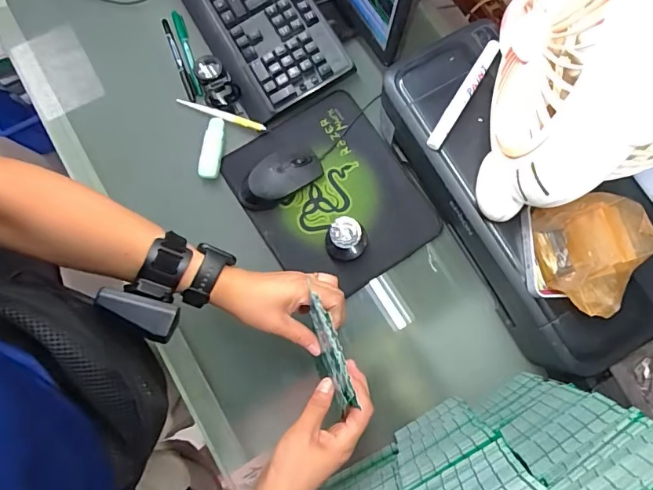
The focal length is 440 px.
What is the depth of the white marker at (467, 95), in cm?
48.7
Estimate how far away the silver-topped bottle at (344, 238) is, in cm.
54.8
